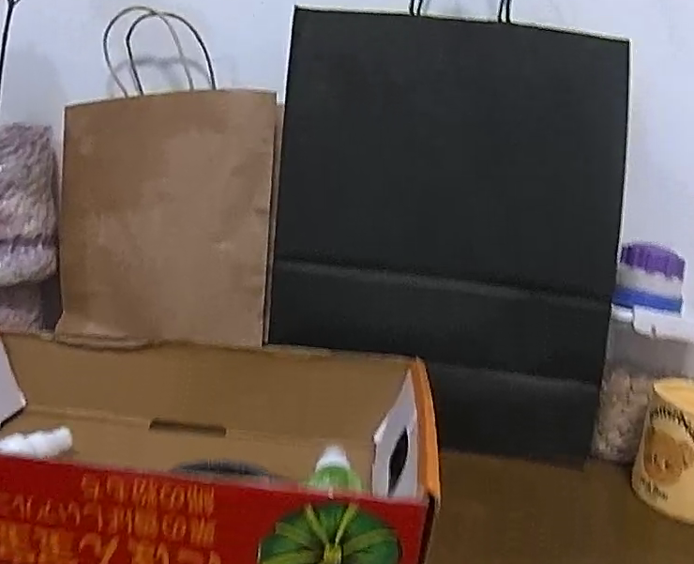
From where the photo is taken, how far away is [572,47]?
1.575 feet

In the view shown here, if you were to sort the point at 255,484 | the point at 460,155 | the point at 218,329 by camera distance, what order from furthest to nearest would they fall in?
the point at 218,329, the point at 460,155, the point at 255,484

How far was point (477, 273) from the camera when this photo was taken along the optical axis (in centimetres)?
50.6

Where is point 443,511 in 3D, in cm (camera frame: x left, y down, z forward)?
(-6.1, 13.8, 40.8)

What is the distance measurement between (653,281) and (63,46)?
0.579m

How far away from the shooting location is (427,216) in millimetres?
508

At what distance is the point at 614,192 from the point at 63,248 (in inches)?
18.73

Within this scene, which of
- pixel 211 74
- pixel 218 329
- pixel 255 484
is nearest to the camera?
pixel 255 484

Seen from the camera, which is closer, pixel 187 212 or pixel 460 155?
pixel 460 155

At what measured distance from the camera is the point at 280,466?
0.455m

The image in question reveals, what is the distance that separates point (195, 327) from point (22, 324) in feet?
0.567

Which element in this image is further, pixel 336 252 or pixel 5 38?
pixel 5 38

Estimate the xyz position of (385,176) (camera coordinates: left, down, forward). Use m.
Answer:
(-0.029, -0.078, 0.510)

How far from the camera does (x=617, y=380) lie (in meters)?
0.512

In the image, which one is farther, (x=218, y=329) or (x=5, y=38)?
(x=5, y=38)

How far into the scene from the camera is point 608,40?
1.555ft

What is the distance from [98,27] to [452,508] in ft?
1.801

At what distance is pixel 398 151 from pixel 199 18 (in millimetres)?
259

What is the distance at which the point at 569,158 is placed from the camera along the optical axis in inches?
19.15

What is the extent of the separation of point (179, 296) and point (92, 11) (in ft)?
1.035

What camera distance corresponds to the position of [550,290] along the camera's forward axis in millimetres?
498

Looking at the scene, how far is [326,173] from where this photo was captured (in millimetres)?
515

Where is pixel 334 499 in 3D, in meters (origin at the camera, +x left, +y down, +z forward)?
(0.004, 0.085, 0.264)
